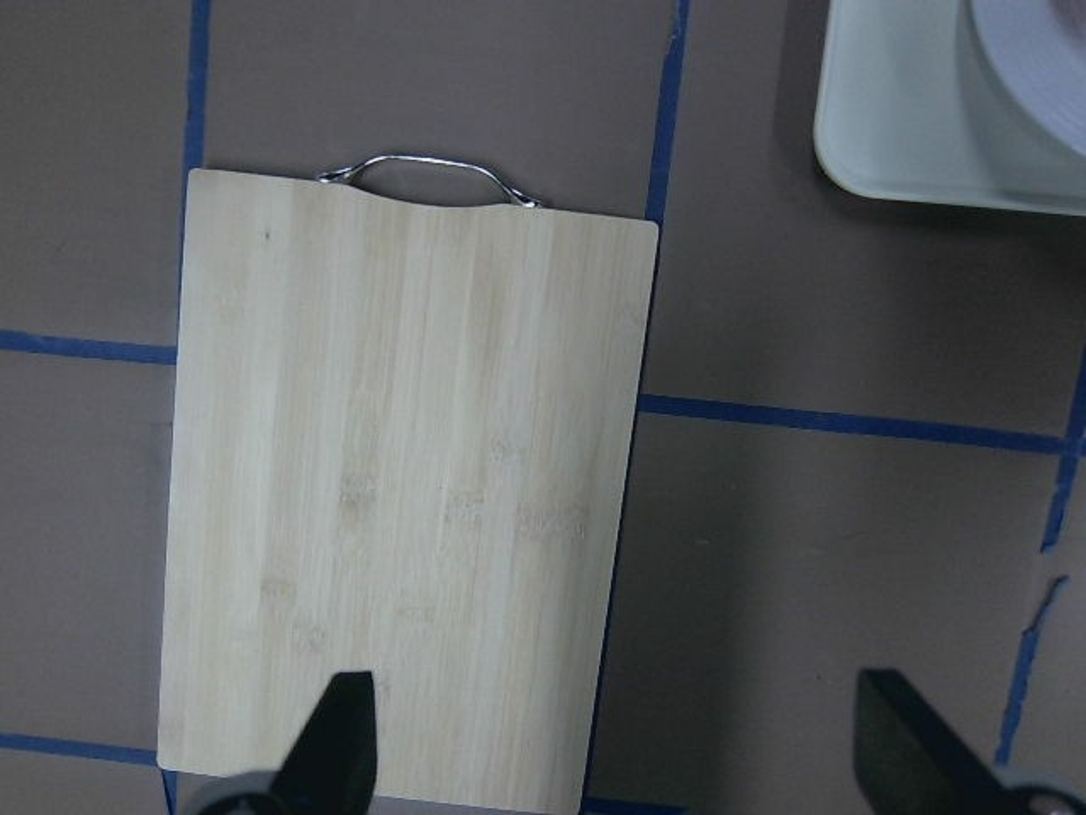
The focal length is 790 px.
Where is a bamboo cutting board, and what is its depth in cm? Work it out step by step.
Position in the image: (409, 374)
Edges: (171, 468), (616, 520)
Size in pixels = sqrt((616 - 171)^2 + (520 - 468)^2) = 448 px
Actual size ≈ 24.1 cm
Depth = focal length * actual size / size in pixels = 790 * 24.1 / 448 = 42.5 cm
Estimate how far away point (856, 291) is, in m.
0.416
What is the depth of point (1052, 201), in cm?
40.7
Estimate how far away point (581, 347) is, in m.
0.411
